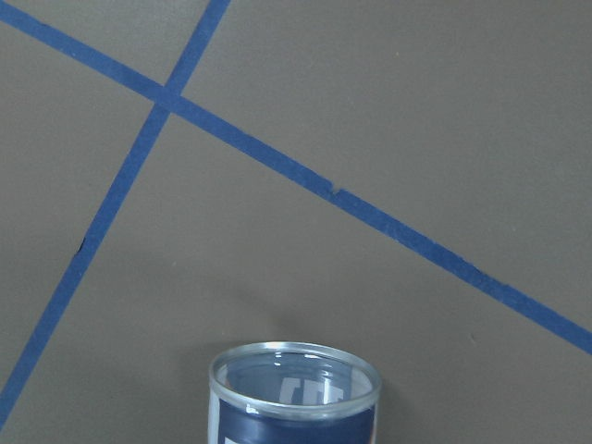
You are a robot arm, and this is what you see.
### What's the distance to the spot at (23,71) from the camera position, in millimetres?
about 239 mm

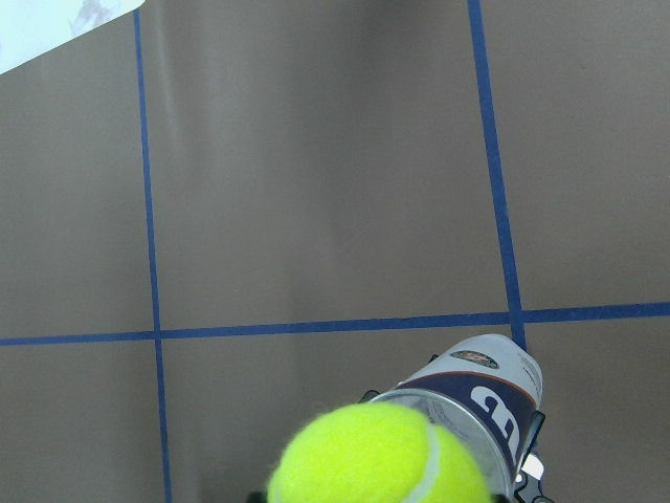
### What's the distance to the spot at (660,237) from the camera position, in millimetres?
about 347 mm

